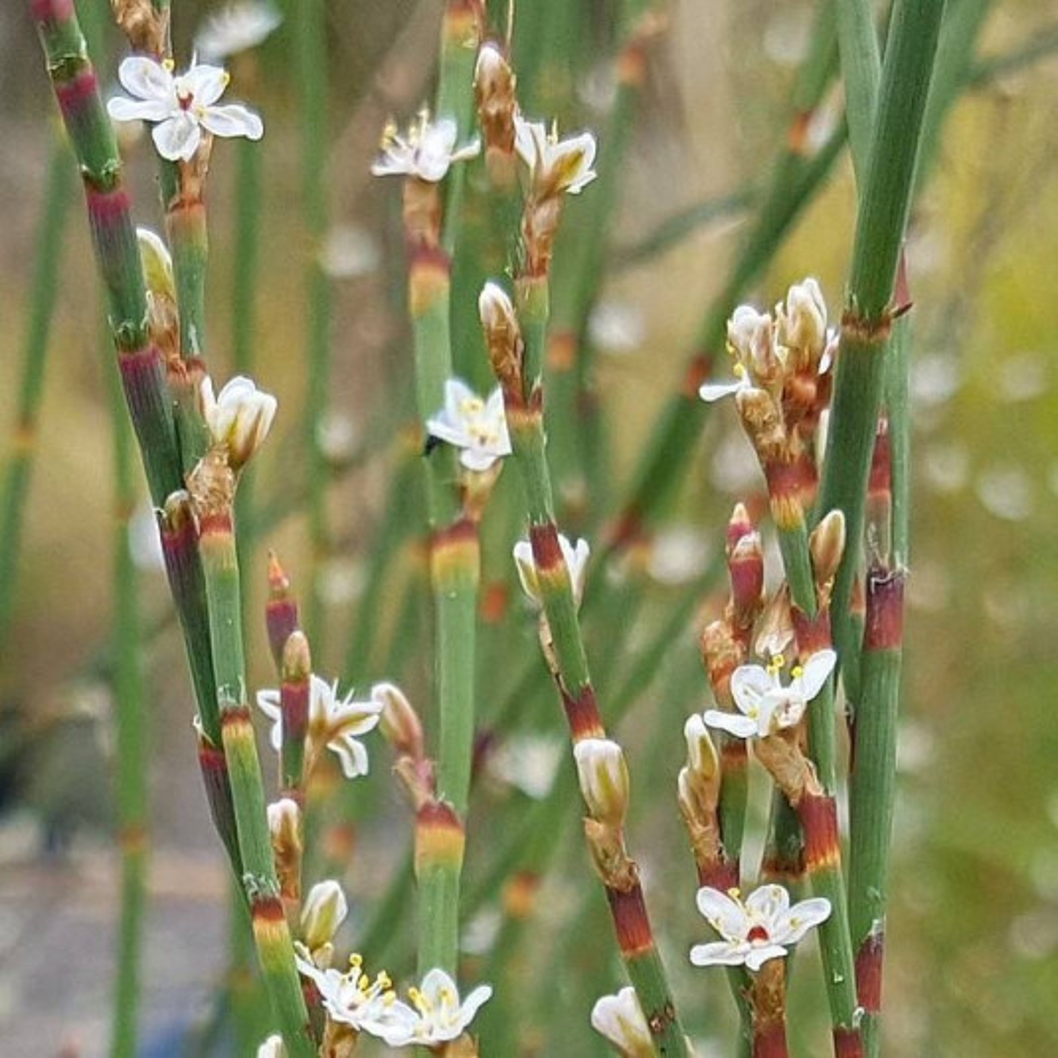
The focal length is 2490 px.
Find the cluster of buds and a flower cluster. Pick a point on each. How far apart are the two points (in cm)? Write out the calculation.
Cluster of buds: at (782, 390), depth: about 10.8 cm
Flower cluster: at (390, 1011), depth: about 11.0 cm
Offset in the image plane: about 3.2 cm
Depth offset = 11.0 - 10.8 = 0.2 cm
Straight-line distance = sqrt(offset in the image plane^2 + depth offset^2) = sqrt(3.2^2 + 0.2^2) = 3.2 cm
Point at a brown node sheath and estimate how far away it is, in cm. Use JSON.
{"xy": [819, 831], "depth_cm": 10.7}
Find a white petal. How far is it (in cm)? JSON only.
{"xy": [137, 109], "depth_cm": 10.9}
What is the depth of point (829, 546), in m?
0.108
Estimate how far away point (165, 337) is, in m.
0.110
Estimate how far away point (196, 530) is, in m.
0.111
